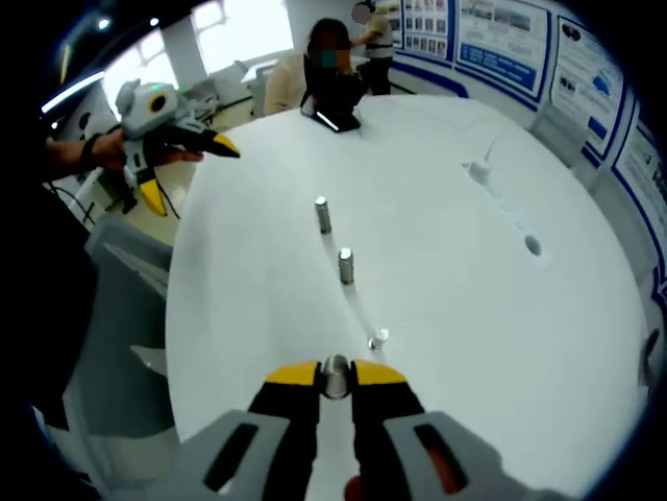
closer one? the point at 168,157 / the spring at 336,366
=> I'd say the spring at 336,366.
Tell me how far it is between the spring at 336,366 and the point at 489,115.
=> Roughly 96.8 centimetres in a straight line.
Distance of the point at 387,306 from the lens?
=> It's 23.8 centimetres away.
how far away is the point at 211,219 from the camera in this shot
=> Somewhere near 34.0 centimetres.
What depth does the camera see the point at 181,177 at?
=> 194.6 centimetres, roughly.
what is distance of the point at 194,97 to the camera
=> Looks like 254.2 centimetres.
